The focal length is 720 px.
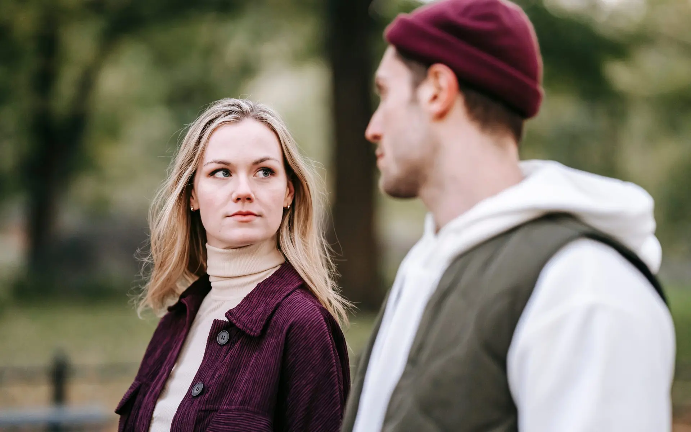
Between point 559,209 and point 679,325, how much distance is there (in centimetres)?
1267

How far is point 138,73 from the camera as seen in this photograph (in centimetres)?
1659

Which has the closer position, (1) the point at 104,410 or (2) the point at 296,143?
(2) the point at 296,143

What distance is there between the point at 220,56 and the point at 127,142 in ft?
17.8

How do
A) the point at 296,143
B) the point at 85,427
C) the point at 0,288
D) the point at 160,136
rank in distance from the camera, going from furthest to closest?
the point at 160,136 > the point at 0,288 > the point at 85,427 > the point at 296,143

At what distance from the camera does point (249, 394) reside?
2.16 m

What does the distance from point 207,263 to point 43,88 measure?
14.7 metres

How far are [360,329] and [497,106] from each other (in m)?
8.59

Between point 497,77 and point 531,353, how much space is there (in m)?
0.61

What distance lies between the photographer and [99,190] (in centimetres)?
2031

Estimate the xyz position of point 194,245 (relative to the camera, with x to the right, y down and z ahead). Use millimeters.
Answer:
(-561, 109, 2695)

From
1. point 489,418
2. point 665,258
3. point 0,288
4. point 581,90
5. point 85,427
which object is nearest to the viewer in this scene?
point 489,418

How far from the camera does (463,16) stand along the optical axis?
1.62 m

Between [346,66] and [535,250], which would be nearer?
[535,250]

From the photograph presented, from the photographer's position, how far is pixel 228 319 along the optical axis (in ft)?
7.60

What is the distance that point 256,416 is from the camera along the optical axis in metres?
2.13

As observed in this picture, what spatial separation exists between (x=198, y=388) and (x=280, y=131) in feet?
2.88

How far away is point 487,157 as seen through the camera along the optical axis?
5.33 feet

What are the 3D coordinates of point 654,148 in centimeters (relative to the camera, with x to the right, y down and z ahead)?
(801, -176, 1875)

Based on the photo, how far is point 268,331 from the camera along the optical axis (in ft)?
7.44

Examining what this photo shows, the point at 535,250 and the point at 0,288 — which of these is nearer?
the point at 535,250

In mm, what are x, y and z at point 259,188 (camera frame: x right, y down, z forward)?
(-275, -88, 2322)

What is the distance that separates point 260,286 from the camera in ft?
7.80
